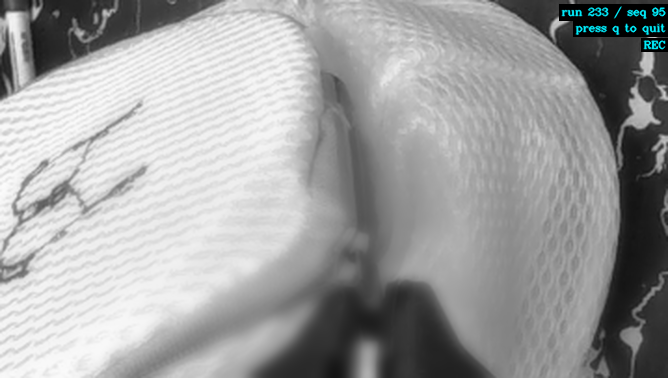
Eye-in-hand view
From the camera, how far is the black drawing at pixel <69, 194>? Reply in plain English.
Looks like 17.6 centimeters.

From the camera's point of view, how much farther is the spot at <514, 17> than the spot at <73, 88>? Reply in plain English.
Roughly 3.5 centimeters.

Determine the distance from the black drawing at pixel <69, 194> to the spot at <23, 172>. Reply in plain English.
Estimated: 2.4 centimeters.

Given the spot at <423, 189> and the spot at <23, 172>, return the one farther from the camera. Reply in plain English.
My answer is the spot at <23, 172>.

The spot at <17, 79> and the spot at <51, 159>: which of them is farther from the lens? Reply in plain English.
Probably the spot at <17, 79>.

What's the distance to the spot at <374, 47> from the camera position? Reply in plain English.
Estimated at 17.7 centimeters.

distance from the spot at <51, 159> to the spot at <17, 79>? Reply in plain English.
It comes to 25.3 centimeters.

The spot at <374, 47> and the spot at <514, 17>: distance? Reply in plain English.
Straight line: 7.8 centimeters.

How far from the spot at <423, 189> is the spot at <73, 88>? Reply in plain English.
~9.3 centimeters

